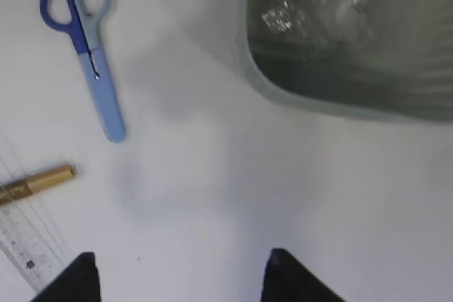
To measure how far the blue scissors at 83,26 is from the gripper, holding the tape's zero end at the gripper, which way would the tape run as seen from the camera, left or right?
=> Left.
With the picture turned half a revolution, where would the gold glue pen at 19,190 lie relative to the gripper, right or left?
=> Right.
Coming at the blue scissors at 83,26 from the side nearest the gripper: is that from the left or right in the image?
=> Right.
